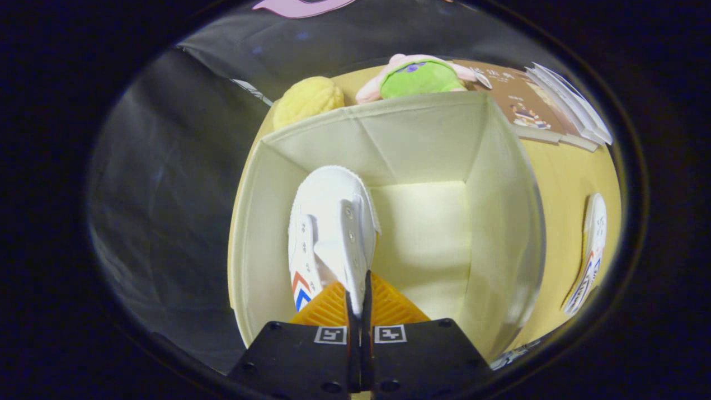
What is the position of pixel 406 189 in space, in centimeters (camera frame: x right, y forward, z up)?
(6.7, 23.3, 1.5)

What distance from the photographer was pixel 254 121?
1.956 feet

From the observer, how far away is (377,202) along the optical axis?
9.76 inches

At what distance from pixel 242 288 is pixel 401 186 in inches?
8.87

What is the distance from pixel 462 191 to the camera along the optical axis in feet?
0.66

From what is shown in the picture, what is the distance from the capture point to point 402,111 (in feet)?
0.35

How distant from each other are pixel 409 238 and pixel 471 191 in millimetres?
102

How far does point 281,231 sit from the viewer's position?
171 mm

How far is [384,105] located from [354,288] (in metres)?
0.14

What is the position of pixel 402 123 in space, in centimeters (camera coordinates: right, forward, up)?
(3.4, 12.0, 6.4)

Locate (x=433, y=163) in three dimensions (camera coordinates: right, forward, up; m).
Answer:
(0.079, 0.173, 0.044)

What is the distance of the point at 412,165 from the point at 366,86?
0.22 metres

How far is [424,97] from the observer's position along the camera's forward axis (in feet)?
0.30

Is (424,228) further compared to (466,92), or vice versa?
(424,228)

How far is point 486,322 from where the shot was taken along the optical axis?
0.280 ft

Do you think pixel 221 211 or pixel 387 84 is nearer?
pixel 387 84

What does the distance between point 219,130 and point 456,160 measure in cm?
70.5

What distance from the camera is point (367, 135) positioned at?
0.464 ft

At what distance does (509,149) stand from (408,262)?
190 millimetres

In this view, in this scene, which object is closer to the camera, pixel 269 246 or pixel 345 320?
pixel 345 320

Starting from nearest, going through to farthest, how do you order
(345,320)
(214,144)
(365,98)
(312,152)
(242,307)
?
(345,320)
(242,307)
(312,152)
(365,98)
(214,144)

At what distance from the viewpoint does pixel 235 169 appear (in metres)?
0.56

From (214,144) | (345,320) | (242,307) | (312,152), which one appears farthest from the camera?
(214,144)
